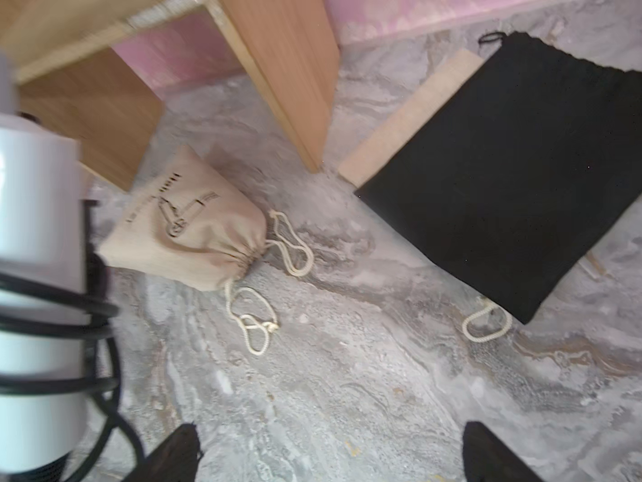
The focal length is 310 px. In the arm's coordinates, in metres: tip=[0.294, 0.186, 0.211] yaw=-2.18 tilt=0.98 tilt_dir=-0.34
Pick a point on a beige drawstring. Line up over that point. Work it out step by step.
Beige drawstring: pixel (489, 306)
Spot straight below the gripper: (412, 434)
Gap right in the picture ≈ 0.078 m
Gap up in the picture ≈ 0.094 m
Picture right, in the arm's axes = (cos(yaw), sin(yaw)) = (cos(-2.18), sin(-2.18)) = (-0.572, -0.820)
Picture up, in the arm's axes = (-sin(yaw), cos(yaw)) = (0.820, -0.572)
Move = gap right × picture right + gap up × picture up = 0.078 × (-0.572, -0.820) + 0.094 × (0.820, -0.572) = (0.032, -0.118) m
New position = tip + move = (0.294, 0.186) + (0.032, -0.118) = (0.326, 0.068) m
Length of the move = √(0.032² + (-0.118)²) = 0.122 m
Lined up before the move (within 0.02 m)? 0.122 ≥ 0.02, so no
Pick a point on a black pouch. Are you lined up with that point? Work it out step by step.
Black pouch: pixel (522, 171)
Spot straight below the gripper: (412, 434)
Gap right in the picture ≈ 0.127 m
Gap up in the picture ≈ 0.206 m
Picture right, in the arm's axes = (cos(yaw), sin(yaw)) = (cos(-2.18), sin(-2.18)) = (-0.572, -0.820)
Picture up, in the arm's axes = (-sin(yaw), cos(yaw)) = (0.820, -0.572)
Move = gap right × picture right + gap up × picture up = 0.127 × (-0.572, -0.820) + 0.206 × (0.820, -0.572) = (0.096, -0.222) m
New position = tip + move = (0.294, 0.186) + (0.096, -0.222) = (0.390, -0.036) m
Length of the move = √(0.096² + (-0.222)²) = 0.242 m
Lined up (within 0.02 m)? 0.242 ≥ 0.02, so no
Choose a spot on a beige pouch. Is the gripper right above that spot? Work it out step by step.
Beige pouch: pixel (190, 231)
Spot straight below the gripper: (412, 434)
Gap right in the picture ≈ -0.216 m
Gap up in the picture ≈ 0.191 m
Picture right, in the arm's axes = (cos(yaw), sin(yaw)) = (cos(-2.18), sin(-2.18)) = (-0.572, -0.820)
Picture up, in the arm's axes = (-sin(yaw), cos(yaw)) = (0.820, -0.572)
Move = gap right × picture right + gap up × picture up = -0.216 × (-0.572, -0.820) + 0.191 × (0.820, -0.572) = (0.280, 0.068) m
New position = tip + move = (0.294, 0.186) + (0.280, 0.068) = (0.574, 0.254) m
Length of the move = √(0.280² + 0.068²) = 0.288 m
Lined up (within 0.02 m)? 0.288 ≥ 0.02, so no
